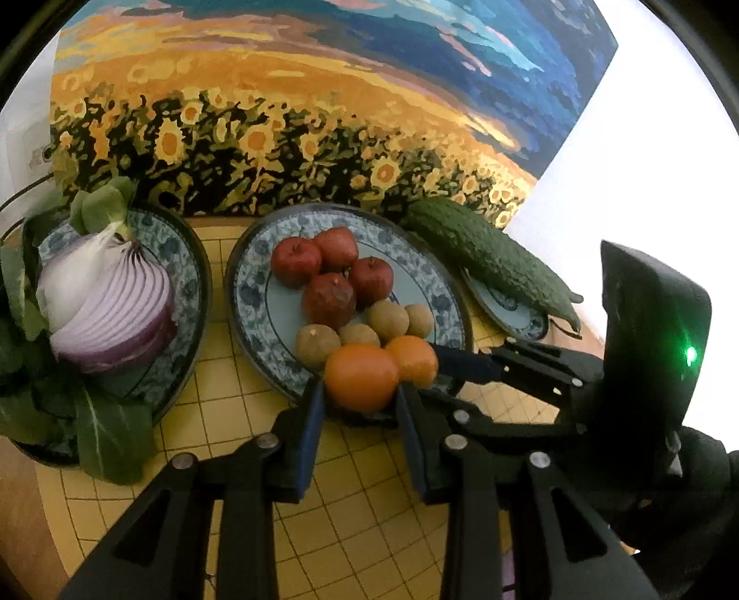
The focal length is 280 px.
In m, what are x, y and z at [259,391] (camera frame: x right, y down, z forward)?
(-0.052, 0.041, 0.141)

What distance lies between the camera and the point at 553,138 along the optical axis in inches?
8.89

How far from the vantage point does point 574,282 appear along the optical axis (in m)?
0.375

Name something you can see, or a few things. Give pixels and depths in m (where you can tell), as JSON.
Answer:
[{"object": "orange", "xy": [360, 376], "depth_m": 0.114}, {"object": "yellow grid mat", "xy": [355, 522], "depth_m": 0.119}, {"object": "cut red onion", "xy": [108, 305]}, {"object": "sunflower painting", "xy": [276, 139], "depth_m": 0.165}]

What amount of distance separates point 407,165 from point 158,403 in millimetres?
248

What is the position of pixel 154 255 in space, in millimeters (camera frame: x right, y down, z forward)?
(-129, -37, 144)

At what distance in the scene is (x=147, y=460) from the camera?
8.7cm

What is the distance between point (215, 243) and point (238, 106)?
98 millimetres

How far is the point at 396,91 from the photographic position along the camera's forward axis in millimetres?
159

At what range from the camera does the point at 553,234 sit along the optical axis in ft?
1.127

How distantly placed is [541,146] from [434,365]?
0.296 metres

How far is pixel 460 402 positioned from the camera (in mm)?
123

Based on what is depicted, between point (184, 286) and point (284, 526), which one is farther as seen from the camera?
point (184, 286)

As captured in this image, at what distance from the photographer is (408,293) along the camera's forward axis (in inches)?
8.62

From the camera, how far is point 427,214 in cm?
21.6

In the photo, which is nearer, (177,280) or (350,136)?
(177,280)

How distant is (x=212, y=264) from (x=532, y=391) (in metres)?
0.221

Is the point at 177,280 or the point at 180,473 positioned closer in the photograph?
the point at 180,473
